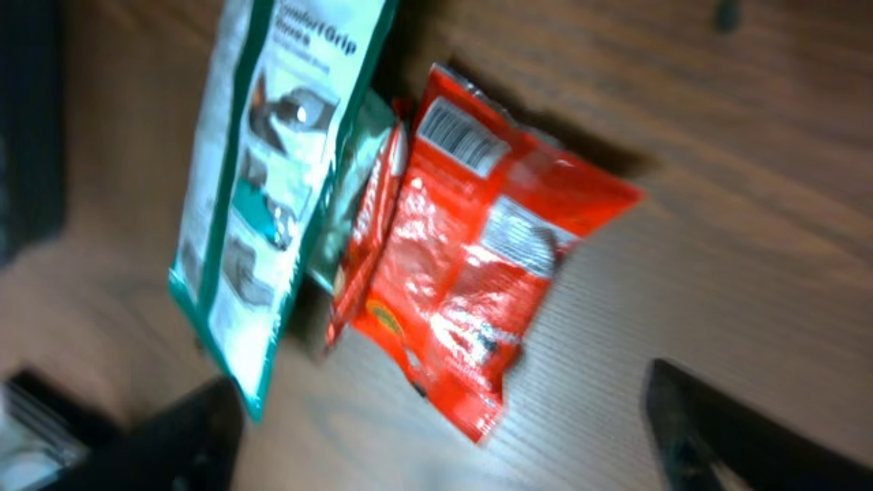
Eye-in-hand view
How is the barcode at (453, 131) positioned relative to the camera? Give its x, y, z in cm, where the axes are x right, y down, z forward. [0.9, -5.1, 20.0]
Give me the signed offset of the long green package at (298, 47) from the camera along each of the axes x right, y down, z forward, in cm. [-5.9, -8.7, 19.4]
